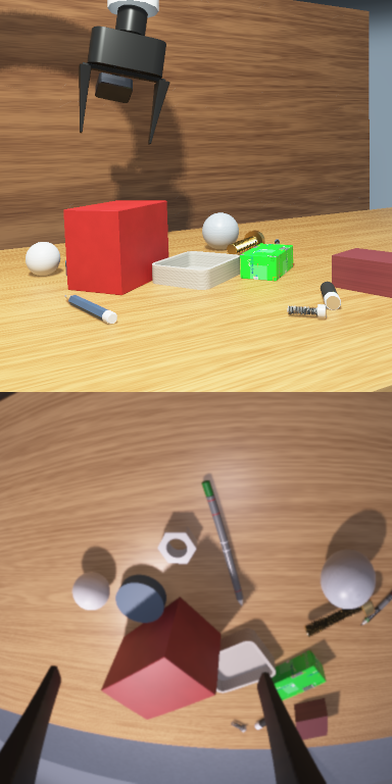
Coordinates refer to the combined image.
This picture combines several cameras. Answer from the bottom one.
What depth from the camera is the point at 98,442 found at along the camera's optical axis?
0.23 m

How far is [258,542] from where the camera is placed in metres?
0.27

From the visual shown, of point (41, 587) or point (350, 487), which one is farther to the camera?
point (41, 587)

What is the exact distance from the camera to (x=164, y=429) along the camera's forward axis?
0.22m

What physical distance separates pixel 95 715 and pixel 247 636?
39.6cm

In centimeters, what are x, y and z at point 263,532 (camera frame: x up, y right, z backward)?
(5.2, 6.6, -26.3)

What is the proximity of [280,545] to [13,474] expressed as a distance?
11.59 inches

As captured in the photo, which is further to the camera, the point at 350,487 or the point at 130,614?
the point at 130,614

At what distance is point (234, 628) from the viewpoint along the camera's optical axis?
13.17 inches

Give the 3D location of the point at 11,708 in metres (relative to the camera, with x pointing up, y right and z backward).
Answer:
(-0.335, -0.497, -0.603)

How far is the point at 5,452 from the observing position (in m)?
0.23

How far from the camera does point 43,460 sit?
9.27 inches

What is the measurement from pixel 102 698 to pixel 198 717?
0.18 metres

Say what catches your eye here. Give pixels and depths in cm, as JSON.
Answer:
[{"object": "box", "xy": [166, 663], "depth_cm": 24.7}, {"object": "ball", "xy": [348, 578], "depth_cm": 22.4}, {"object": "bolt", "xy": [337, 616], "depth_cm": 28.5}, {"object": "nut", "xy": [173, 552], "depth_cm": 27.6}, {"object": "pen", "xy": [223, 539], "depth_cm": 26.3}, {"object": "cap", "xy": [140, 598], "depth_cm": 30.2}]

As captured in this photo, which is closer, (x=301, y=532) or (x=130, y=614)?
(x=301, y=532)

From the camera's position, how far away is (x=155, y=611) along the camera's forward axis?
1.017ft

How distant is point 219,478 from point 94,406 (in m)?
0.13

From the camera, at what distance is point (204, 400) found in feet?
0.65
